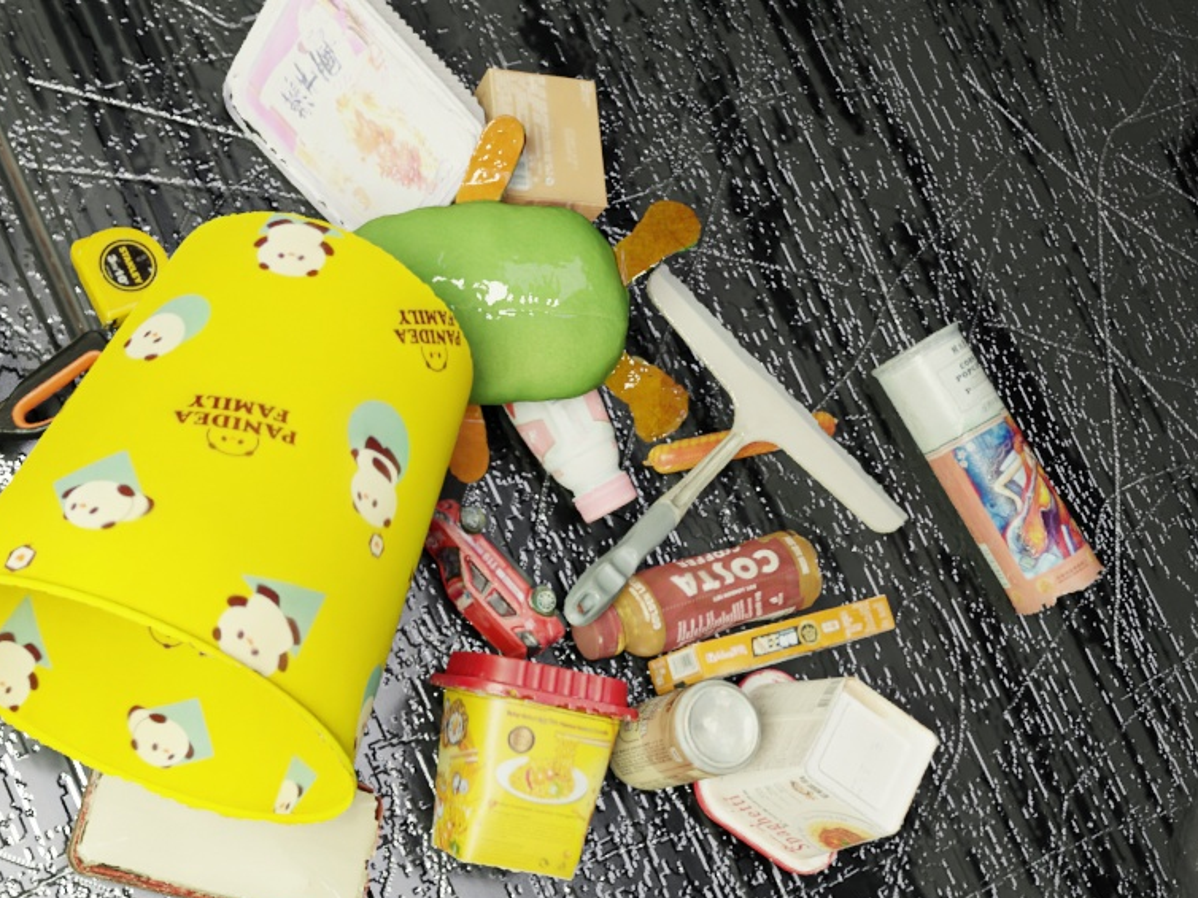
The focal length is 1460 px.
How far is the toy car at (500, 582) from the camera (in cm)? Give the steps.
Edge pixels: (431, 520), (560, 640)
Real size across the view ≈ 11.4 cm
Size in pixels = √((560 − 431)² + (640 − 520)²) = 176 px
Distance = focal length × real size / size in pixels = 1460 × 11.4 / 176 = 94.6 cm
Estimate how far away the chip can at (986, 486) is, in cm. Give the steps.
Edge pixels: (912, 346), (1064, 596)
Real size across the view ≈ 21.7 cm
Size in pixels = √((1064 − 912)² + (596 − 346)²) = 293 px
Distance = focal length × real size / size in pixels = 1460 × 21.7 / 293 = 108.1 cm
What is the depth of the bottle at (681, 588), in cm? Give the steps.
Edge pixels: (573, 637), (817, 559)
Real size across the view ≈ 17.4 cm
Size in pixels = √((817 − 573)² + (637 − 559)²) = 256 px
Distance = focal length × real size / size in pixels = 1460 × 17.4 / 256 = 99.2 cm
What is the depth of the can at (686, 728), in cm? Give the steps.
Edge pixels: (610, 760), (760, 726)
Real size across the view ≈ 9.8 cm
Size in pixels = √((760 − 610)² + (760 − 726)²) = 154 px
Distance = focal length × real size / size in pixels = 1460 × 9.8 / 154 = 92.9 cm
